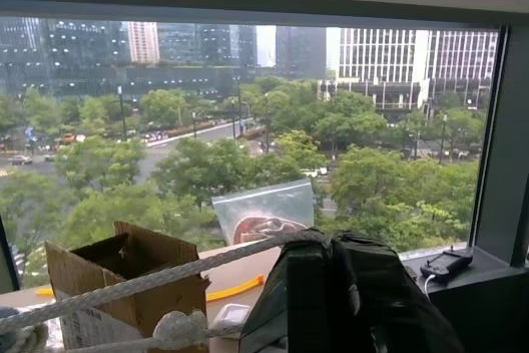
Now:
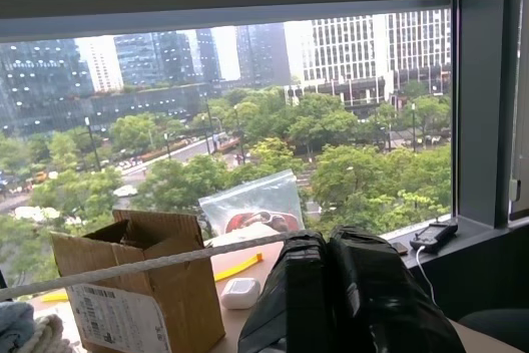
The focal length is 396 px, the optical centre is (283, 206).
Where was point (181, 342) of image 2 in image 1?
out of view
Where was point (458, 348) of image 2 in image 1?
on the gripper
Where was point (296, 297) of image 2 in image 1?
on the gripper
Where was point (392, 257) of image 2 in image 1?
on the gripper
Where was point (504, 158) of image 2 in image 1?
out of view
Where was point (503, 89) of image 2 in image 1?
out of view
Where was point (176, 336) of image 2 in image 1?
out of view
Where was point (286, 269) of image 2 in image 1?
on the gripper
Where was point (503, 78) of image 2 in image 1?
out of view
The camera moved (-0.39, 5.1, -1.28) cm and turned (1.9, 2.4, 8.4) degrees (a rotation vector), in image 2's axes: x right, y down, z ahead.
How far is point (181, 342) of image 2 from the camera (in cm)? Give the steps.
Match in image 1: out of view, so can't triangulate
Depth ~ 32.8 cm
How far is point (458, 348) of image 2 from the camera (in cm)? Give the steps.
Match in image 1: it moves with the camera, so can't triangulate
Depth ~ 6.0 cm
